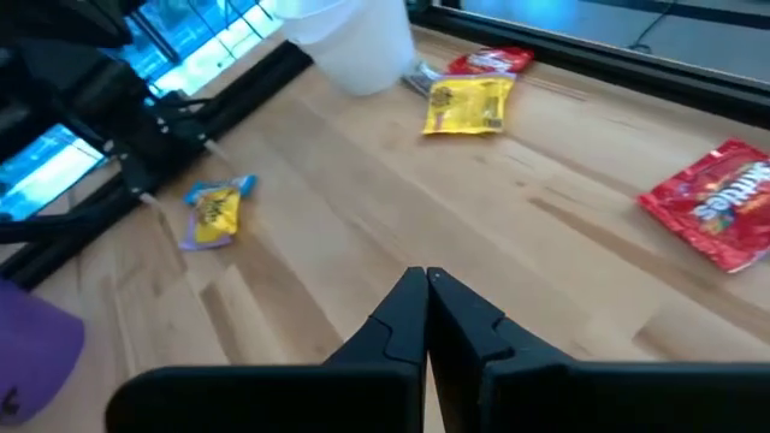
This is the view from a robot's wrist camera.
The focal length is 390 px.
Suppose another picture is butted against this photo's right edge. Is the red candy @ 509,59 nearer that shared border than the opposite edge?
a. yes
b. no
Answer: a
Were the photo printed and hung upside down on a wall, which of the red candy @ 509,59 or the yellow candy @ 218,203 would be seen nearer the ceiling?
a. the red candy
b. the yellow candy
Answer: b
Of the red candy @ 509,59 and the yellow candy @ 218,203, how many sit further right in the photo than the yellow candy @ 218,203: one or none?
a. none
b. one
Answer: b
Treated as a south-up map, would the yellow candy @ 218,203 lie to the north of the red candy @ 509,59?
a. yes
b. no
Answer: a
